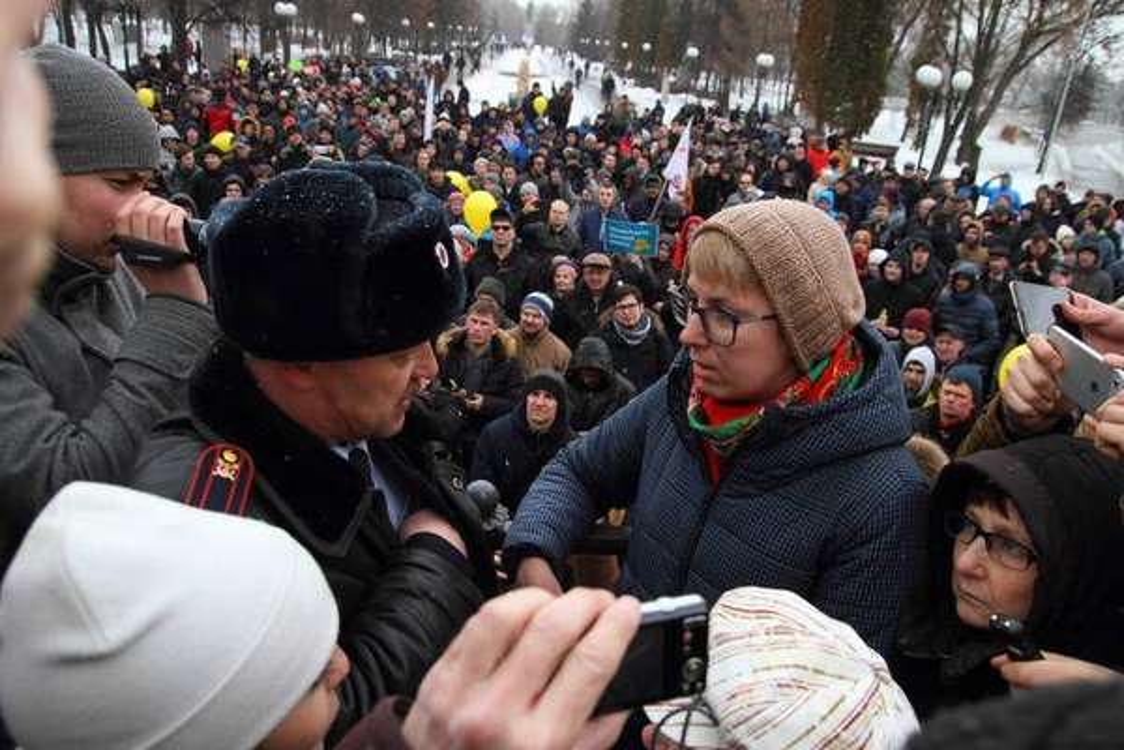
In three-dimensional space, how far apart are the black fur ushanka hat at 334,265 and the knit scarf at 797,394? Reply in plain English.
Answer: They're about 0.71 m apart.
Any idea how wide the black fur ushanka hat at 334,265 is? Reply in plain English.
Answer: That'd be about 0.22 m.
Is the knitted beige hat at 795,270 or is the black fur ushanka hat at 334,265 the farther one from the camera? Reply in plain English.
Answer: The knitted beige hat is farther.
